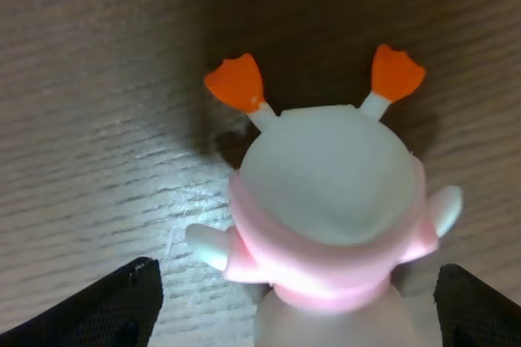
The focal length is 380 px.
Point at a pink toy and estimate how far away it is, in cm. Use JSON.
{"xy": [339, 219], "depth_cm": 8.9}
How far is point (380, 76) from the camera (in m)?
0.110
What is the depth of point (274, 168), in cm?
9.4
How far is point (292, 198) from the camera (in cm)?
9.1
